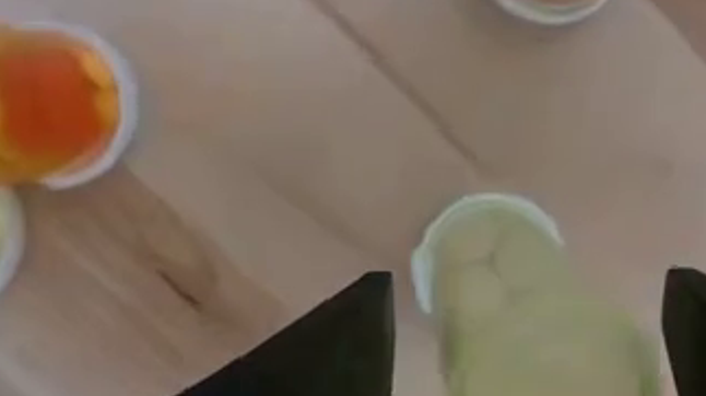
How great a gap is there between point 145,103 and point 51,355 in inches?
1.92

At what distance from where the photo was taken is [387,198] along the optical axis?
130 mm

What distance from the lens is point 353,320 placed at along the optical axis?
8.7cm

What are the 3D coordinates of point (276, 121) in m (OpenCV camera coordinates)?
(-0.013, -0.014, 0.129)

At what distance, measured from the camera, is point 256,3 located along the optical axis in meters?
0.127

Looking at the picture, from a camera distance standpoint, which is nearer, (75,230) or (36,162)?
(36,162)

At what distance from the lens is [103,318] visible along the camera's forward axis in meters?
0.137

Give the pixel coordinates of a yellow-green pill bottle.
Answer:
(523, 359)

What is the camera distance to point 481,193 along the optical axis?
12.8 centimetres

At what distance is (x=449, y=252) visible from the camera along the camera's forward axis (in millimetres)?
127

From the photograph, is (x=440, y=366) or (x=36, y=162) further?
(x=440, y=366)

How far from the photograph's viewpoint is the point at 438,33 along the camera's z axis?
125mm

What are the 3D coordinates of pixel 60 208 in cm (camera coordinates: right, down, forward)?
(-5.0, 0.2, 13.4)

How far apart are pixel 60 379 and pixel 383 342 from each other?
71 mm

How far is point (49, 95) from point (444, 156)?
0.206ft

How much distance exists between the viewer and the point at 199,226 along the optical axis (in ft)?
0.436

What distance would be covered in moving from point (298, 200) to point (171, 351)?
0.036 m
